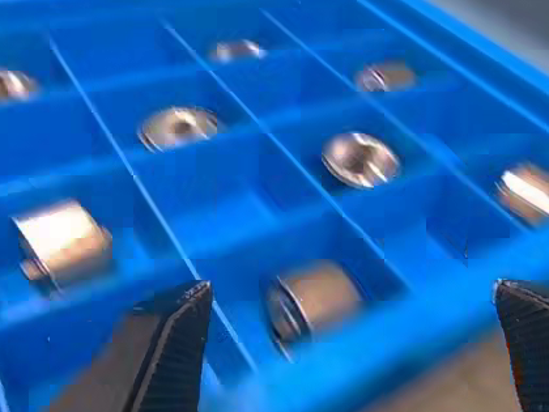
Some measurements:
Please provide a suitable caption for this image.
Shiny metal parts rest in separate compartments of a blue tray beneath an open gripper.

Work out how far the spot at pixel (x=405, y=24) is from the camera's viewpoint.
27.7 cm

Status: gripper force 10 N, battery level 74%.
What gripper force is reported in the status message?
The reported gripper force is 10 N.

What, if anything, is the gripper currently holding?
Nothing

Between the roller near (x=314, y=296) and the spot at pixel (x=377, y=145), which is at greater depth?
the spot at pixel (x=377, y=145)

For this image, determine the depth of the spot at pixel (x=24, y=296).
18.1 cm

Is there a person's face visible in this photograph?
No, there is no person's face visible in the photograph.

Estimate the camera's range to the spot at pixel (x=335, y=264).
18.4 cm

